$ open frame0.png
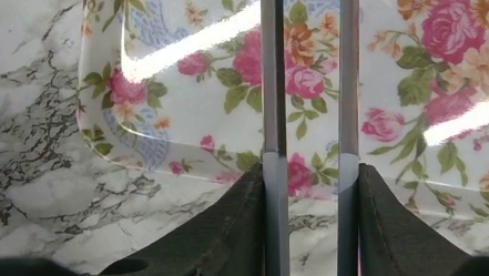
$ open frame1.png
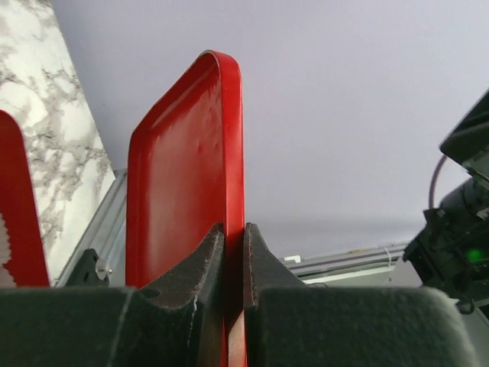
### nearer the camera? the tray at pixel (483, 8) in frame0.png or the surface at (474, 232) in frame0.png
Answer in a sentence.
The tray at pixel (483, 8) in frame0.png is in front.

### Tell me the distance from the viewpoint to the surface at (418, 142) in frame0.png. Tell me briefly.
0.217 m.

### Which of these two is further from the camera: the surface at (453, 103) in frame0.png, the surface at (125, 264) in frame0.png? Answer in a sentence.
The surface at (453, 103) in frame0.png is the more distant one.

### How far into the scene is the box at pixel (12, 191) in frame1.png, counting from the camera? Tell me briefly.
Estimated at 0.260 m.

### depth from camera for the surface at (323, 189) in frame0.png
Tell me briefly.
0.224 m.

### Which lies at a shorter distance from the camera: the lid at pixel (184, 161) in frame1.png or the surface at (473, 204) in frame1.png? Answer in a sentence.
Pretty sure it's the lid at pixel (184, 161) in frame1.png.

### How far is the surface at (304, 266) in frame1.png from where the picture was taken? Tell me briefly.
Close to 0.741 m.

